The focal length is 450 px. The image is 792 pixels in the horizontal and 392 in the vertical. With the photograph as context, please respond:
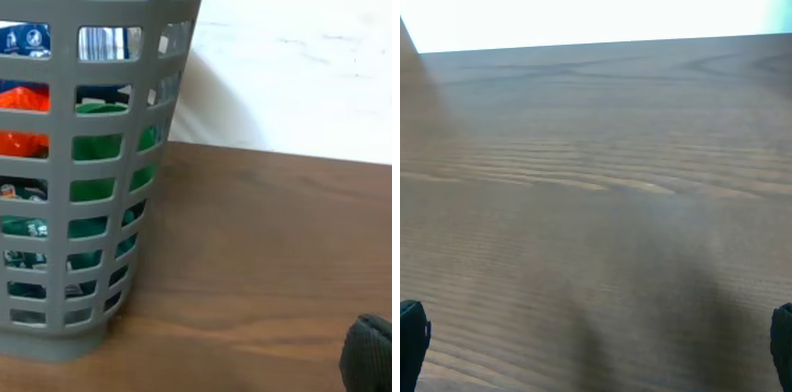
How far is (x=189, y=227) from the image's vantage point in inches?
18.03

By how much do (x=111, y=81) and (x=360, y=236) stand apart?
38.3cm

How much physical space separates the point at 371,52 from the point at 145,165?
46.4 centimetres

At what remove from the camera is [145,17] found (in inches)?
6.65

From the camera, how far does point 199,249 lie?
430mm

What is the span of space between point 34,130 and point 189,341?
0.680ft

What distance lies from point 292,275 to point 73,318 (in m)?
0.218

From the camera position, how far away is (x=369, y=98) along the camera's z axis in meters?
0.626

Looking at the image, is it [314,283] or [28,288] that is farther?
[314,283]

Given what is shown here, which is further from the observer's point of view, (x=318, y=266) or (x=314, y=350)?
(x=318, y=266)

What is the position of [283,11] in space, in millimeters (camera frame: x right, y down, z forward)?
(100, -218, 566)

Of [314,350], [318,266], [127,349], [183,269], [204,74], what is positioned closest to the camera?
[127,349]

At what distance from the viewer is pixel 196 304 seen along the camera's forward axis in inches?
14.39

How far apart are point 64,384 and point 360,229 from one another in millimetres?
348

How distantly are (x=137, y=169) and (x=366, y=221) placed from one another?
1.205ft

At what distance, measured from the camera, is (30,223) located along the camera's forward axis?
0.820 ft

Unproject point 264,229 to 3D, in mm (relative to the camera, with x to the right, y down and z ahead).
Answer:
(65, 33, 478)

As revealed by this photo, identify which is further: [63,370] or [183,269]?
[183,269]

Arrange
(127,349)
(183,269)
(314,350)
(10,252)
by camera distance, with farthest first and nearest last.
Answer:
(183,269)
(314,350)
(127,349)
(10,252)

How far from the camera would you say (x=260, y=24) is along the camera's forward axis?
0.571 m

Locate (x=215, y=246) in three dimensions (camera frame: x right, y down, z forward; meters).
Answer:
(0.016, 0.047, 0.439)

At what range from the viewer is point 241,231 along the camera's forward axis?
469mm

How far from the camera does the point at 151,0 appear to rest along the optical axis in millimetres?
166
